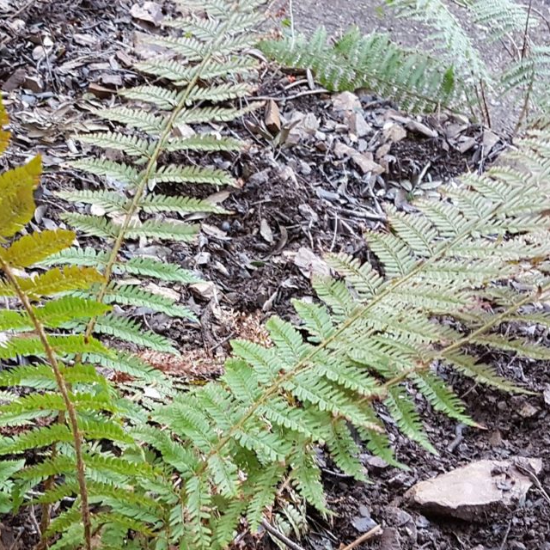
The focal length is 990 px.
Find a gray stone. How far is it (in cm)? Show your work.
Position in the image: (473, 490)
Endpoints: (412, 502), (540, 470)
Size in pixels = √((540 - 412)² + (502 - 470)²) = 132 px
True size ≈ 11.9 cm
Distance from the camera = focal length × true size / size in pixels = 990 × 11.9 / 132 = 89.2 cm
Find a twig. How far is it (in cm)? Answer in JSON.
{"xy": [545, 494], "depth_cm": 89.7}
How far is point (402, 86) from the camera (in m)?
1.335
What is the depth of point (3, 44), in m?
1.329
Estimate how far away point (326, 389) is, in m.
0.728
